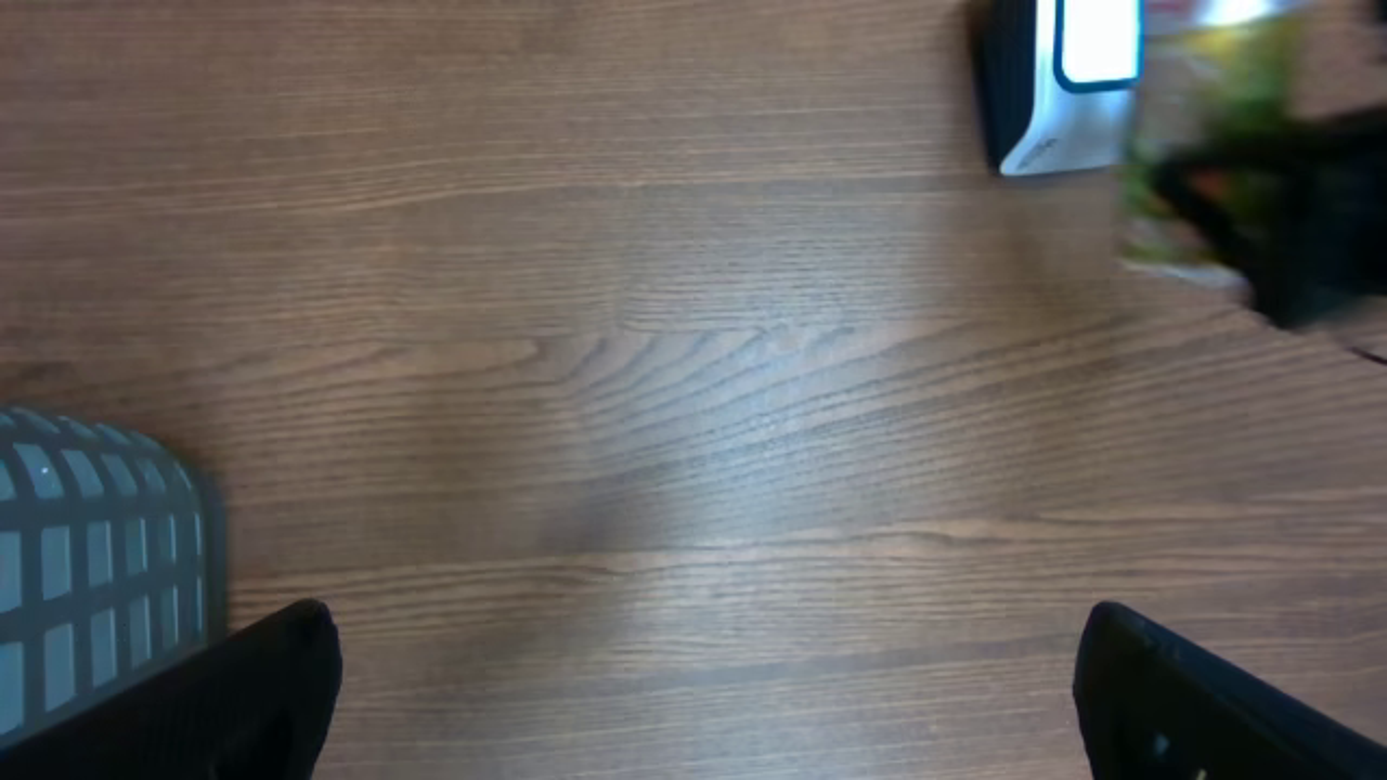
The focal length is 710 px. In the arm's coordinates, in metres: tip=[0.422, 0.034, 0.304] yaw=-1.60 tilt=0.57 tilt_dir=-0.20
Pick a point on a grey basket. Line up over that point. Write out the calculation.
Grey basket: at (113, 551)
Going straight down, the gripper lands at: (634, 509)
Offset right in the image ≈ -0.212 m
Offset up in the image ≈ -0.013 m
Image right, in the arm's axes = (cos(yaw), sin(yaw)) = (cos(-1.60), sin(-1.60)) = (-0.029, -1.000)
Image up, in the arm's axes = (-sin(yaw), cos(yaw)) = (1.000, -0.029)
Move = offset right * image right + offset up * image up = -0.212 * (-0.029, -1.000) + (-0.013) * (1.000, -0.029) = (-0.007, 0.212) m
Target = tip + move = (0.422, 0.034) + (-0.007, 0.212) = (0.415, 0.246) m
Length of the move = sqrt((-0.007)^2 + 0.212^2) = 0.212 m
Lined up to begin with (within 0.02 m)? 0.212 >= 0.02, so no
